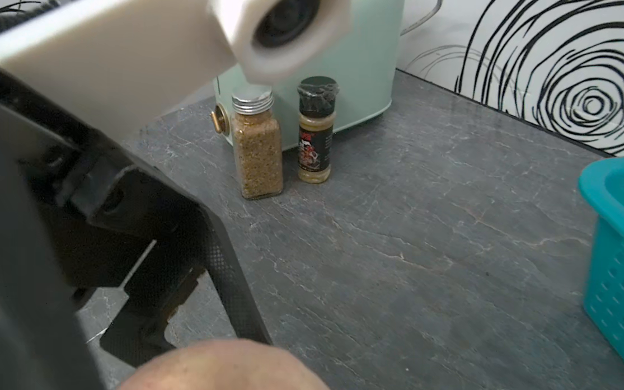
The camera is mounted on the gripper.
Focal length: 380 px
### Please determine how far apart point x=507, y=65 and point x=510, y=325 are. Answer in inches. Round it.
About 15 in, straight-line.

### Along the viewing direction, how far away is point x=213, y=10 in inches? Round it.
3 in from the camera.

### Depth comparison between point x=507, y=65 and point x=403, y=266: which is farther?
The farther one is point x=507, y=65.

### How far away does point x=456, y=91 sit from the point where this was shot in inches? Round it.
The camera is 26 in from point x=456, y=91.

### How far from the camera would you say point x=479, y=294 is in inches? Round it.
About 14 in from the camera.

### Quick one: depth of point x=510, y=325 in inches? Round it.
13 in or so.

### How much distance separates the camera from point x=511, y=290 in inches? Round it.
Its depth is about 14 in.

